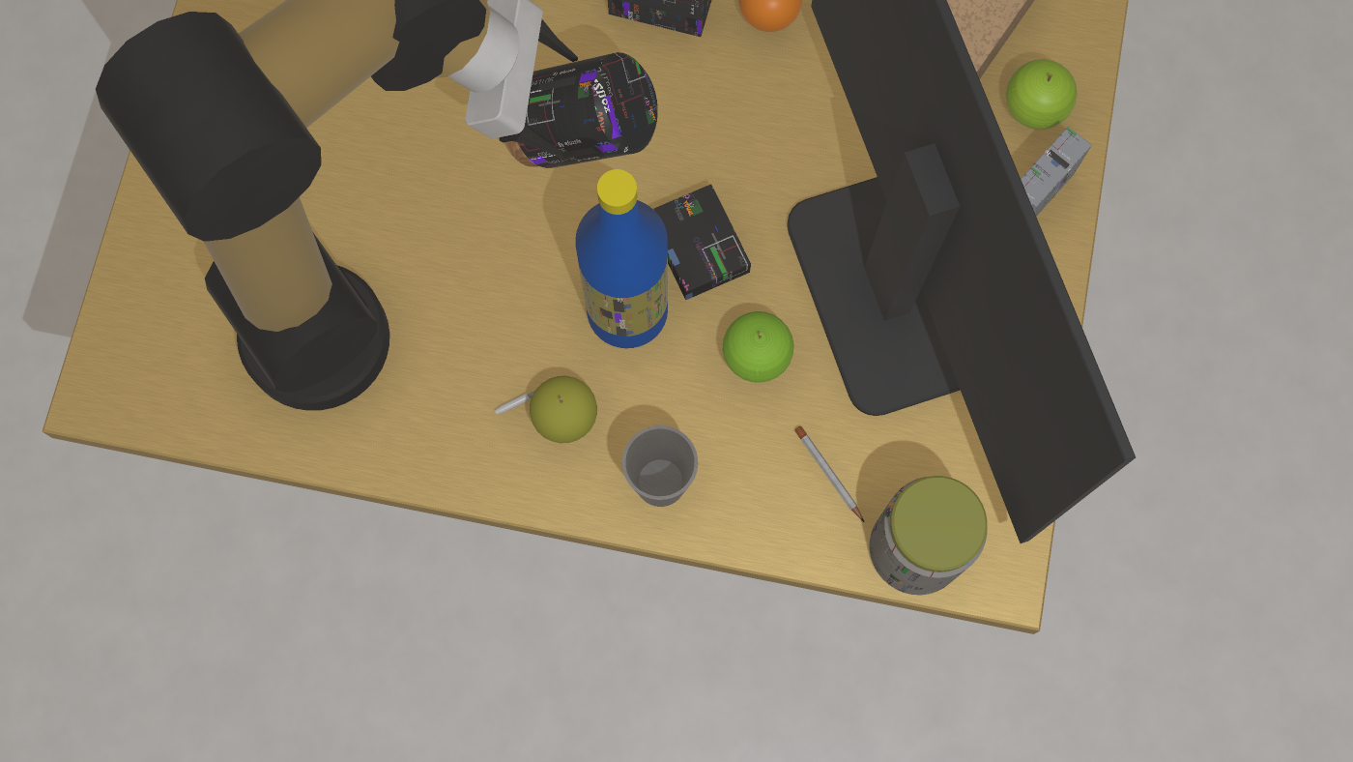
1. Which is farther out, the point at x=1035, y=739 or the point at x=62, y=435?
point at x=1035, y=739
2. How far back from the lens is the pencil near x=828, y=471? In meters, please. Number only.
1.46
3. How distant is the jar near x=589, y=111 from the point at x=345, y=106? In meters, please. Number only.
0.32
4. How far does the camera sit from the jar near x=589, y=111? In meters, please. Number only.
1.36
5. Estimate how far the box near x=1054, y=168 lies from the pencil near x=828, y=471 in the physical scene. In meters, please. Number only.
0.34
